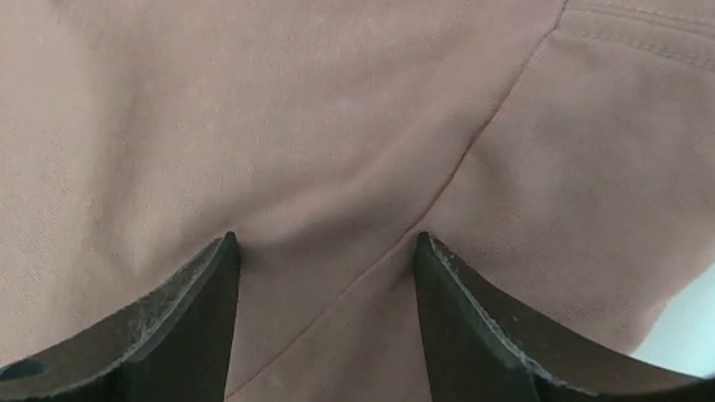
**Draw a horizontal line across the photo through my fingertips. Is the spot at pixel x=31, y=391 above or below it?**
below

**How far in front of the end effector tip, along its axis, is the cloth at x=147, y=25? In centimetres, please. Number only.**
4.4

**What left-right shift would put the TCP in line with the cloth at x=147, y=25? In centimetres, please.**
left 4.4

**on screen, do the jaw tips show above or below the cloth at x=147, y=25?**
below

